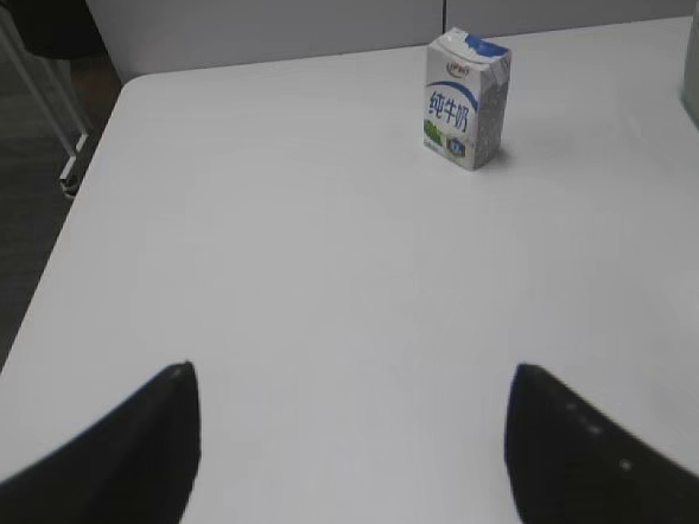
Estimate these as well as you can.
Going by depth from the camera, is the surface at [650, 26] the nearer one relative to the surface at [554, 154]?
No
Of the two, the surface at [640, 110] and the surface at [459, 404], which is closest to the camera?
That's the surface at [459, 404].
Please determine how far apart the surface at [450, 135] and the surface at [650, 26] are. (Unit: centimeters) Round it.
It's about 32 cm.
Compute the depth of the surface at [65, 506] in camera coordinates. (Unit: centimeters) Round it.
I'd say 7 cm.
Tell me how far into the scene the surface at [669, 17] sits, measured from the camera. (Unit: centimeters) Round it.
About 67 cm from the camera.
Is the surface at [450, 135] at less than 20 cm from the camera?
No
